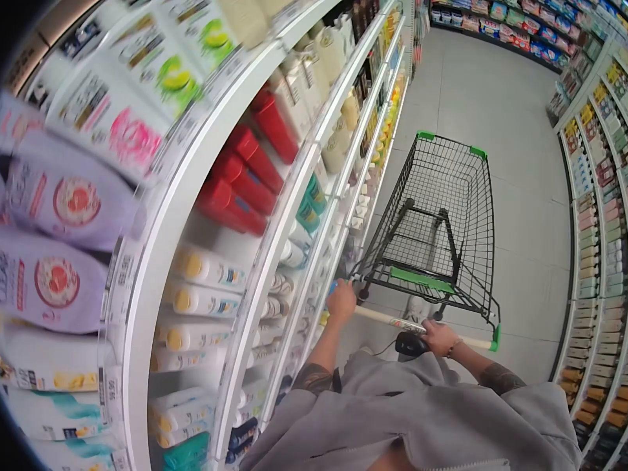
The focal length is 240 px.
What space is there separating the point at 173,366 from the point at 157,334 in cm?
8.3

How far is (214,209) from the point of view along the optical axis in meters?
0.377

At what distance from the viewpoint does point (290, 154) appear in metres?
0.545

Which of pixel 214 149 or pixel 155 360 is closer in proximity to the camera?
pixel 214 149

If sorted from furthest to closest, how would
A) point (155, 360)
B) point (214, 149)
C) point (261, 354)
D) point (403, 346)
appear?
point (261, 354) → point (403, 346) → point (155, 360) → point (214, 149)

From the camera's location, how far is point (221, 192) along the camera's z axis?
0.373m

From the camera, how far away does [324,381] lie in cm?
42.9

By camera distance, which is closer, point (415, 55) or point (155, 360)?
point (155, 360)

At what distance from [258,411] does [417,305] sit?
110.1cm

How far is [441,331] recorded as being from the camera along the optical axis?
0.549 meters

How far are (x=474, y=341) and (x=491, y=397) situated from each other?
380 mm

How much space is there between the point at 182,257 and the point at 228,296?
121 mm

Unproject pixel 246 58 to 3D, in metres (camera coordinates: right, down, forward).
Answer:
(-0.107, -0.260, 0.279)

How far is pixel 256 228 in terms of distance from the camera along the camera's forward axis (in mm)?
511

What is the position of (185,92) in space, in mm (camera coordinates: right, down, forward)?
(-161, -172, 227)

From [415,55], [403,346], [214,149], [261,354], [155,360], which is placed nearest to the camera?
[214,149]

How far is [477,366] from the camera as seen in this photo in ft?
1.330

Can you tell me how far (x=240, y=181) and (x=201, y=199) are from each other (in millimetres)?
80

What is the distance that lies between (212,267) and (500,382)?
1.901 ft

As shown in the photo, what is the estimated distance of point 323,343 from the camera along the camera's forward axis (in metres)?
0.526

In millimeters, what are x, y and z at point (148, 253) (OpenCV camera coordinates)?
(-185, 19, 223)

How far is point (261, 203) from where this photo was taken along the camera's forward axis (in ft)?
1.608

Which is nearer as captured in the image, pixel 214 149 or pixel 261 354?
pixel 214 149
